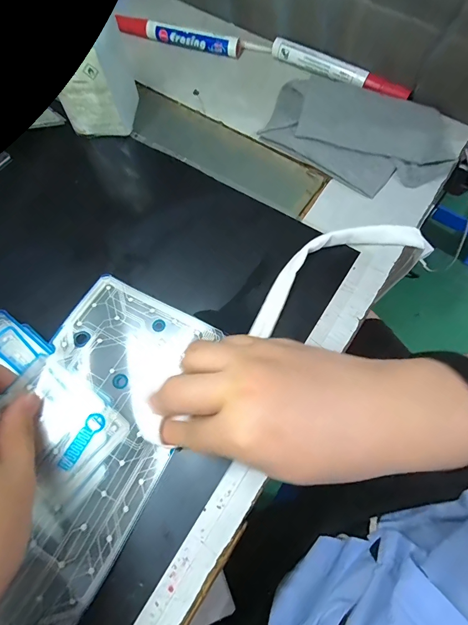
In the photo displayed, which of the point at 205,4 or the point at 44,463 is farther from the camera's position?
the point at 205,4

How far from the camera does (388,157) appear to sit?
0.994ft

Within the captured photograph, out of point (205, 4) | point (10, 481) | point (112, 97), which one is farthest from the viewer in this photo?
point (205, 4)

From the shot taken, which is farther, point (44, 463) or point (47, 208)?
point (47, 208)

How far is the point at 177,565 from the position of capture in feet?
0.658

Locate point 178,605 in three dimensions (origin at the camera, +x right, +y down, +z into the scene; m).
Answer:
(-0.031, 0.160, 0.193)

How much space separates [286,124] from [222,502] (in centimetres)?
30.7

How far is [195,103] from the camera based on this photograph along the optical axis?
0.343m

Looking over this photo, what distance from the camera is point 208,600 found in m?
0.336

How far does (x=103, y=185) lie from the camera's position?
33.2cm

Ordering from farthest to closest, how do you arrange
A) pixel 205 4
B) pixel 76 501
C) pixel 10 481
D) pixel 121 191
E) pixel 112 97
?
1. pixel 205 4
2. pixel 121 191
3. pixel 112 97
4. pixel 76 501
5. pixel 10 481

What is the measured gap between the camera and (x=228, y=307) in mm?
261

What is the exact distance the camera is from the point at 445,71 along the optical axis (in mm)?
284

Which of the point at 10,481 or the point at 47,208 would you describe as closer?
the point at 10,481

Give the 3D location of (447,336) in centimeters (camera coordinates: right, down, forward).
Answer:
(71.1, 7.8, 117.6)

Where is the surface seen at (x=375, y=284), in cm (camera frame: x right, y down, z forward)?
(10.6, -2.1, 26.5)

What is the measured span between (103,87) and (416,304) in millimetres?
1137

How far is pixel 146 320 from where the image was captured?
255 mm

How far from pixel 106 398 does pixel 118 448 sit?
0.033m

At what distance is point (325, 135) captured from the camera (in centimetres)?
30.8

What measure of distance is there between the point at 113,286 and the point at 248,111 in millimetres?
211

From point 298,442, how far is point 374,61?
33.8cm
